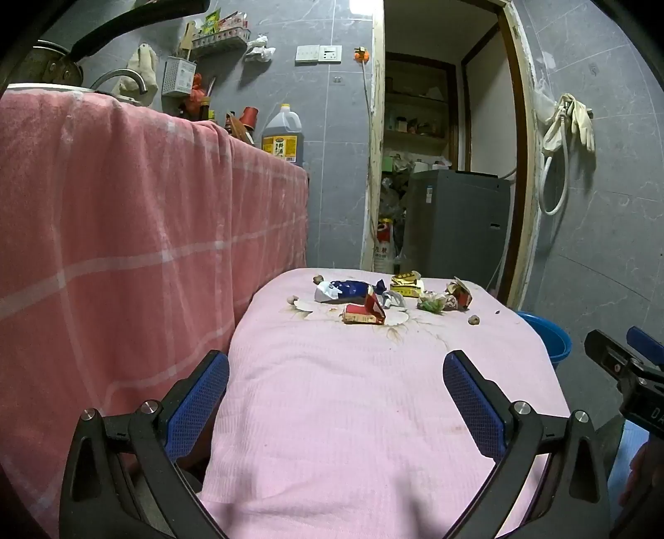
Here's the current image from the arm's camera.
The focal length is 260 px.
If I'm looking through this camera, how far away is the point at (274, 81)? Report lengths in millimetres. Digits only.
729
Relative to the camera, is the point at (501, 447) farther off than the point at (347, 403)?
no
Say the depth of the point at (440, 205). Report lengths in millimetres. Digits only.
1184
